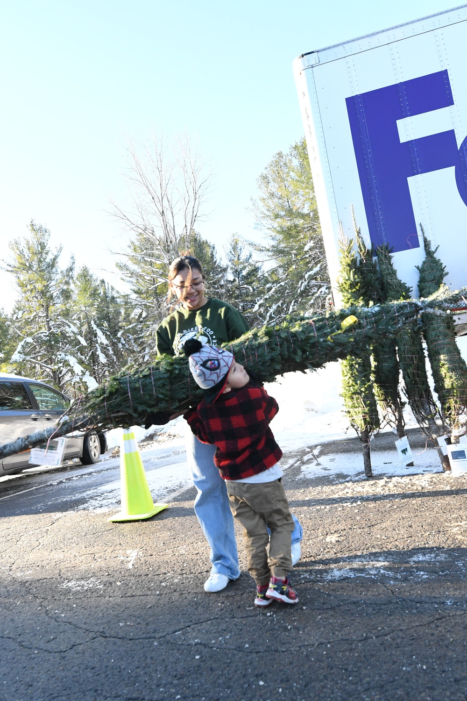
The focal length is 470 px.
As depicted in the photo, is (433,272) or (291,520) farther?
(433,272)

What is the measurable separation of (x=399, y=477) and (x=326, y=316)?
2201 millimetres

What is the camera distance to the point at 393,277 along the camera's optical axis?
4.39 metres

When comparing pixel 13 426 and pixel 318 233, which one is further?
pixel 318 233

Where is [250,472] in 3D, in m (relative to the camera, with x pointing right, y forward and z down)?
(0.09, 2.49, 0.64)

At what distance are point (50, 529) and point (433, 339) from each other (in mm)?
4092

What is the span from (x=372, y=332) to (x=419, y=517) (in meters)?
1.42

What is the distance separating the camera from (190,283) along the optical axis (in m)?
2.99

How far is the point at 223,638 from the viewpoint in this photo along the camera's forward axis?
2197mm

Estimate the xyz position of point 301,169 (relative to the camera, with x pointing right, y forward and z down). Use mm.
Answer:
(3545, 24453, -9353)

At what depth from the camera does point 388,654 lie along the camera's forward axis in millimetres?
1893

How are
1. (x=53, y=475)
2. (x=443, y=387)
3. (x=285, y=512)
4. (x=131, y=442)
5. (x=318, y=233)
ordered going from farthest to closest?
(x=318, y=233)
(x=53, y=475)
(x=131, y=442)
(x=443, y=387)
(x=285, y=512)

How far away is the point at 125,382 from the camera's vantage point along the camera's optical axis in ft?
9.33

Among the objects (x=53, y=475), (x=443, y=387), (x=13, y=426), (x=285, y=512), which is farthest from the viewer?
(x=53, y=475)

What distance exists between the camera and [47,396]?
875 cm

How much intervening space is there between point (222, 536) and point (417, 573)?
43.1 inches

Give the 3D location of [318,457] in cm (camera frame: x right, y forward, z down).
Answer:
(113, 627, 142)

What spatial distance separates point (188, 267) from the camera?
298cm

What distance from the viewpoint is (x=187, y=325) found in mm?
3082

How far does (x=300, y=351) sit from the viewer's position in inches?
122

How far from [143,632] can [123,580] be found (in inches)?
32.2

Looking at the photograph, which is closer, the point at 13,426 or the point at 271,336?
the point at 271,336

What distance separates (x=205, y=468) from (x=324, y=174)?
131 inches
